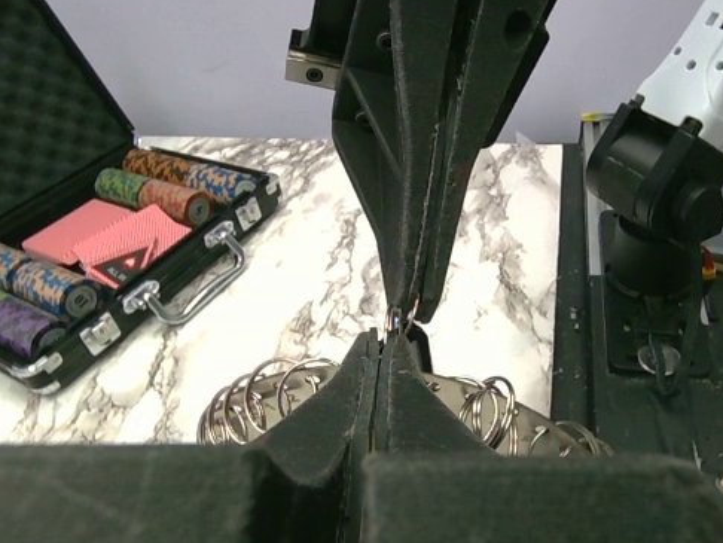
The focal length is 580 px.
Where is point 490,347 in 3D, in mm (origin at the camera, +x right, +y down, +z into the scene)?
(100, 59, 445)

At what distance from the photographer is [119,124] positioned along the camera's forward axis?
715 mm

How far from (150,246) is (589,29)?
20.39 inches

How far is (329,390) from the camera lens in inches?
4.14

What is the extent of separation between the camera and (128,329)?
50.5cm

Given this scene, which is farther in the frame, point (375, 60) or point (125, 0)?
point (125, 0)

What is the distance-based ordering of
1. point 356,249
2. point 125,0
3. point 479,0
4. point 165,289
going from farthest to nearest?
point 125,0 > point 356,249 > point 165,289 > point 479,0

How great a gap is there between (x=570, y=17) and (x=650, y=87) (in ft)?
0.962

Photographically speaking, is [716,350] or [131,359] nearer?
[716,350]

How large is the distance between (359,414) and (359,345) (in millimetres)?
42

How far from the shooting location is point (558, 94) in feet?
2.244

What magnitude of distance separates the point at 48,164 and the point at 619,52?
64.5cm

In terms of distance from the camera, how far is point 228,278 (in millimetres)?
549

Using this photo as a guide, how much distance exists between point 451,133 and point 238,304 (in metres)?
0.402

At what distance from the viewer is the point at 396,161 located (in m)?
0.163

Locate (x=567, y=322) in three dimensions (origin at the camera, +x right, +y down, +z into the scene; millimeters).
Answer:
(166, 41, 457)

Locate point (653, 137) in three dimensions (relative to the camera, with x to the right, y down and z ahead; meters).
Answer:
(0.193, -0.088, 0.369)

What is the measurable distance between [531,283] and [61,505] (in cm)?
48.7

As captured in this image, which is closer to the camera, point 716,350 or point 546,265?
point 716,350

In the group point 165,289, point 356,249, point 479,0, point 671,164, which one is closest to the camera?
point 479,0

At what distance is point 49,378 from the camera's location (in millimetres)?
456

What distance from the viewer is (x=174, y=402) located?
1.468ft

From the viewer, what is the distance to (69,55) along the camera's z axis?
2.226ft
